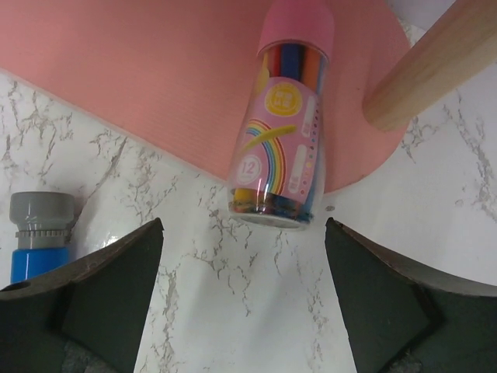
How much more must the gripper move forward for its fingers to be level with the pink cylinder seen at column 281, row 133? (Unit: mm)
32 mm
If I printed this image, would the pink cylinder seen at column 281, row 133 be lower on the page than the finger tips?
no
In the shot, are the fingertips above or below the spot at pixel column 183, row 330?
above
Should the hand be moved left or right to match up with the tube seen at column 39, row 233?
left
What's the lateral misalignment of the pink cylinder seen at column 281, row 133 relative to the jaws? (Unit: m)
0.018 m right
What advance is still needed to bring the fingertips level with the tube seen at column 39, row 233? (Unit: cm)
1.1 cm
